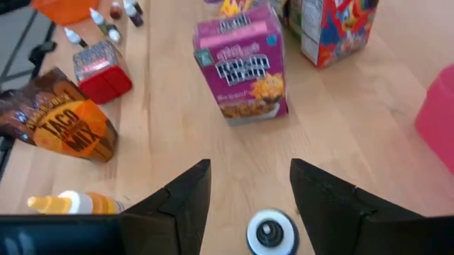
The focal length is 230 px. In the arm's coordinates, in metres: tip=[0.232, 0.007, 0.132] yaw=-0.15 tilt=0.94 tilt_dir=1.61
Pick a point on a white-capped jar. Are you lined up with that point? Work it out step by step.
White-capped jar: at (269, 231)
Going straight down, the gripper lands at: (273, 219)
Gap right in the image ≈ -0.004 m
Gap up in the image ≈ -0.011 m
Image right, in the arm's axes = (cos(yaw), sin(yaw)) = (cos(-0.15), sin(-0.15)) = (0.989, -0.149)
Image up, in the arm's axes = (-sin(yaw), cos(yaw)) = (0.149, 0.989)
Move = gap right × image right + gap up × image up = -0.004 × (0.989, -0.149) + (-0.011) × (0.149, 0.989) = (-0.006, -0.010) m
Target = tip + move = (0.232, 0.007) + (-0.006, -0.010) = (0.226, -0.003) m
Distance to move = √((-0.006)² + (-0.010)²) = 0.012 m
Lined up (within 0.02 m)? 0.012 < 0.02, so yes
